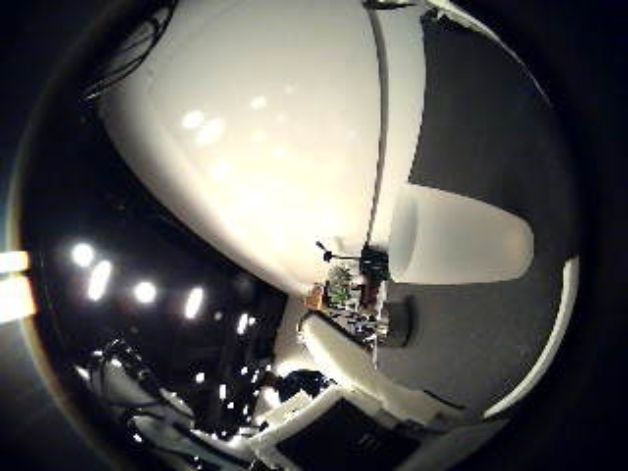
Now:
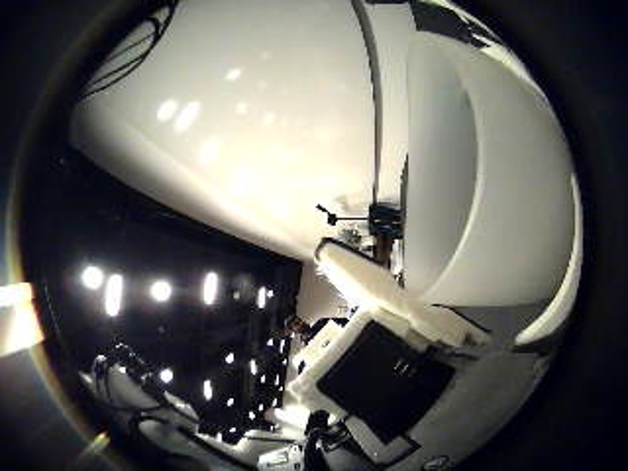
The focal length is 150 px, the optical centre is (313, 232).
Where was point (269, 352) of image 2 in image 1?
[241, 380]
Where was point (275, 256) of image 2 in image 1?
[263, 284]
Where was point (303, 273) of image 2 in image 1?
[286, 305]
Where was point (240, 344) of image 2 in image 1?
[212, 366]
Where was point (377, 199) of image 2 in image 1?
[370, 242]
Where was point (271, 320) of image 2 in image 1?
[247, 350]
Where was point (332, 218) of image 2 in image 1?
[327, 255]
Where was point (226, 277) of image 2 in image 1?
[211, 296]
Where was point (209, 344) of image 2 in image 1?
[180, 358]
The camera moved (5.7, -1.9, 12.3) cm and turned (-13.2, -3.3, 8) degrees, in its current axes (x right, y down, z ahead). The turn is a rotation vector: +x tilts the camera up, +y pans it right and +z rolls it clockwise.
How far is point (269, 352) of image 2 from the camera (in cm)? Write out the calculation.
In image 1: (241, 380)
Lens distortion: too large to triangulate
Depth ≈ 439.5 cm
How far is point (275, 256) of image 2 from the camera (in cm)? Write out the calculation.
In image 1: (263, 284)
Lens distortion: small
Without the rotation = (263, 284) rotated by (13.2, 3.3, -8) degrees = (280, 252)
Disparity in x = 280 − 275 = 5 px, too small to triangulate
Depth ≈ 555.4 cm
